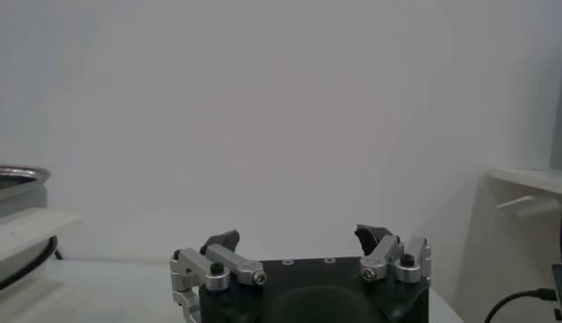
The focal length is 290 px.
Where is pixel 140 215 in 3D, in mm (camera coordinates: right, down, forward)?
(-284, 96, 571)

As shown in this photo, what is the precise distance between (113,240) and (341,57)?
56.8 cm

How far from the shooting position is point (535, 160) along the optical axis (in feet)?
1.792

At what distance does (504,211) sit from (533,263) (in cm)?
10.1

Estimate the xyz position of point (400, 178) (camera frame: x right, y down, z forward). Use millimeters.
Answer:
(226, 22, 556)

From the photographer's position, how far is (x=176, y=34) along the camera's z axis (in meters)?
0.522

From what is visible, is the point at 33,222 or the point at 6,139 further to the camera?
the point at 6,139

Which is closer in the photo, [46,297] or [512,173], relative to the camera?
[46,297]

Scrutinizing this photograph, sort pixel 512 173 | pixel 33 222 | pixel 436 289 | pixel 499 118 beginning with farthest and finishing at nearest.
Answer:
pixel 436 289 > pixel 499 118 > pixel 512 173 > pixel 33 222

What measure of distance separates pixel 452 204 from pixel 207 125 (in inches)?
19.62

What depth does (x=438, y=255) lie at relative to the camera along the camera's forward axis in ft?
1.905

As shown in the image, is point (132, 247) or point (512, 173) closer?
point (512, 173)

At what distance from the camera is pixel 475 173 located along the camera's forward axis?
55.2 cm

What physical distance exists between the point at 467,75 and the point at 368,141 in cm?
21.3

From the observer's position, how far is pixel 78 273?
0.528 metres

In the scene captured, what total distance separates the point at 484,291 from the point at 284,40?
635 mm

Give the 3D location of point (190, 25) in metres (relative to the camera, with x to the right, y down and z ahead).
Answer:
(-0.167, -0.255, 0.519)

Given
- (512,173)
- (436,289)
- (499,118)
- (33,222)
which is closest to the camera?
(33,222)

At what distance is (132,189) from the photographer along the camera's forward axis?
0.564 metres

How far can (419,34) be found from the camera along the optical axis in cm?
51.3

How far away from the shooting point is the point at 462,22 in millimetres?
508

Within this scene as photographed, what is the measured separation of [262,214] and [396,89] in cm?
34.5

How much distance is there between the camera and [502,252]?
1.849ft
